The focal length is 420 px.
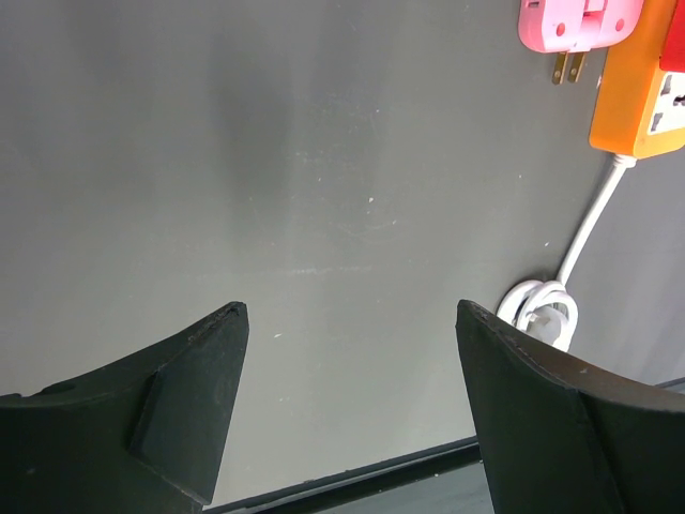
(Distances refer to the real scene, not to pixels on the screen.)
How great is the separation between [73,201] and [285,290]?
0.105 m

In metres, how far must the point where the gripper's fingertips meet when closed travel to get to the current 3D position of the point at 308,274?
0.081

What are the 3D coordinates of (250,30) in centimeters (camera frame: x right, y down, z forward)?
(-3.8, -8.9, 16.3)

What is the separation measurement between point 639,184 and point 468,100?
0.578ft

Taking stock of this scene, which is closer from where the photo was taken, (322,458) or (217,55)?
(217,55)

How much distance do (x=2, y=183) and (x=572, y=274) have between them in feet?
1.139

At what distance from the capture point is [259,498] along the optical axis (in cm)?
30.1

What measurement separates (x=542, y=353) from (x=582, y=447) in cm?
3.0

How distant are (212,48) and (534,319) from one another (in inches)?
10.36

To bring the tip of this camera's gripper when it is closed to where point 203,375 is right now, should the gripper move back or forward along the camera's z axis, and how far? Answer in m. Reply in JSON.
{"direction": "back", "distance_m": 0.043}

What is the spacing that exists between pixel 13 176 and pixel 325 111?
12.5 centimetres

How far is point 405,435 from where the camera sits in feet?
1.096

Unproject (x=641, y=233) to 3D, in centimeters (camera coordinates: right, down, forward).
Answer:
(23.5, -1.9, 33.1)

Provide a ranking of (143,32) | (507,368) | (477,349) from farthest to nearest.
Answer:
(143,32) → (477,349) → (507,368)

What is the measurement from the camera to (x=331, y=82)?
7.25 inches

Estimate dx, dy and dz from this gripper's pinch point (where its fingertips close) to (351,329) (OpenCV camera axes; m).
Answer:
(0.001, 0.025, 0.108)

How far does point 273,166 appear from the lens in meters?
0.192

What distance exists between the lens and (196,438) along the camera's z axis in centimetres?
10.1

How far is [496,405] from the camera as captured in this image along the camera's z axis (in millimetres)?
107

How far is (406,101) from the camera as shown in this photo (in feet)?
0.663

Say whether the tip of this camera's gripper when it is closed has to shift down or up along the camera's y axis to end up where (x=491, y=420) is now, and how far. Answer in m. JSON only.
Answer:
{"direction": "down", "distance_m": 0.024}

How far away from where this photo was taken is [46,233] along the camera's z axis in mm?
168

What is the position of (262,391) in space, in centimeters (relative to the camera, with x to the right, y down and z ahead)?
(-5.2, 8.1, 25.3)

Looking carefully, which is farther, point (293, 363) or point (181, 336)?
point (293, 363)

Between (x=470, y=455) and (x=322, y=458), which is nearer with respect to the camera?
(x=322, y=458)

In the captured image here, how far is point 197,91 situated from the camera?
0.165 meters

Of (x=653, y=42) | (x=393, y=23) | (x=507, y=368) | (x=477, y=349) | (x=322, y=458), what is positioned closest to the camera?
(x=507, y=368)
